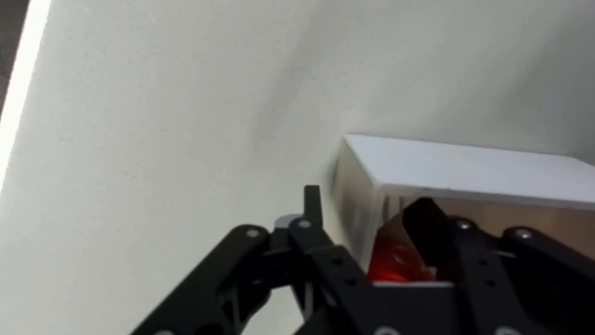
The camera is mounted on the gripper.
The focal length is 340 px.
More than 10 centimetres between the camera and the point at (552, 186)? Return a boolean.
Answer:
True
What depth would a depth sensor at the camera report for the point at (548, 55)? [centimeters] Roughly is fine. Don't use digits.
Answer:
Seventeen centimetres
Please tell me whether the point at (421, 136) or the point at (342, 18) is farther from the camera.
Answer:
The point at (421, 136)
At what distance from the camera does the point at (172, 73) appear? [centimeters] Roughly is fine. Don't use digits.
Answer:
Sixteen centimetres
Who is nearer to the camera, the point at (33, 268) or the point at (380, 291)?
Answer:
The point at (380, 291)
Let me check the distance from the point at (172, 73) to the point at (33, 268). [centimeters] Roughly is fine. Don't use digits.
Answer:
Fourteen centimetres
